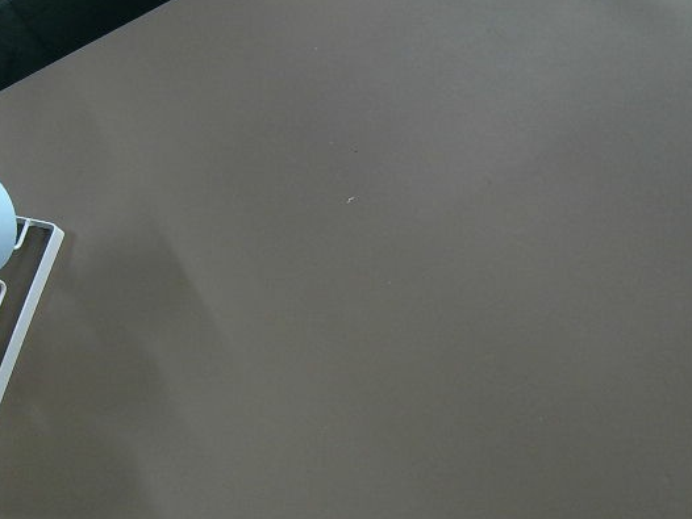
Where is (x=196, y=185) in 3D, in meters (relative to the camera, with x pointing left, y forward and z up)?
(0.124, 0.507, 0.061)

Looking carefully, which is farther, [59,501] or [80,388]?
[80,388]

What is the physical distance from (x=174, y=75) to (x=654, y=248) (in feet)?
1.388

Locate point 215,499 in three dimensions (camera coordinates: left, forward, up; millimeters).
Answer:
(91, 416, -167)

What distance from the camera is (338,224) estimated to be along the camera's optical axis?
1.595 ft

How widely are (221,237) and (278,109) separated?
0.125m

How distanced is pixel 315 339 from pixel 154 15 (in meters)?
0.351

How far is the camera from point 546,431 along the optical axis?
0.419m

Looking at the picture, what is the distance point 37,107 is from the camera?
54.8 centimetres

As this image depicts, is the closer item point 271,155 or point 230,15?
point 271,155

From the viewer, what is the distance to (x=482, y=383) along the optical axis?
43.4cm

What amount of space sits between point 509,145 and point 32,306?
0.401m

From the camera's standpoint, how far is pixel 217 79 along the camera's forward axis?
0.545 metres

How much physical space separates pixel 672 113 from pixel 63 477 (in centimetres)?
54.4

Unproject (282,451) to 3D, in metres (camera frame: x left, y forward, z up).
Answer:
(0.045, 0.425, -0.135)

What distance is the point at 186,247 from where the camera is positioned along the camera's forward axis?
488 mm

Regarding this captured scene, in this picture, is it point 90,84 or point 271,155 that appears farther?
point 90,84

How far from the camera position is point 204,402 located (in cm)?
44.2

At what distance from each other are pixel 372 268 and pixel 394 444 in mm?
132

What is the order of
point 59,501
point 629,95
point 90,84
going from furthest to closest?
1. point 90,84
2. point 629,95
3. point 59,501

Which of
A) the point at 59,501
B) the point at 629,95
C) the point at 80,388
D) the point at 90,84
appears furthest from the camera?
the point at 90,84

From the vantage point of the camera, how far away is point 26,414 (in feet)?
1.467

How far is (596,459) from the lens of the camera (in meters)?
0.411
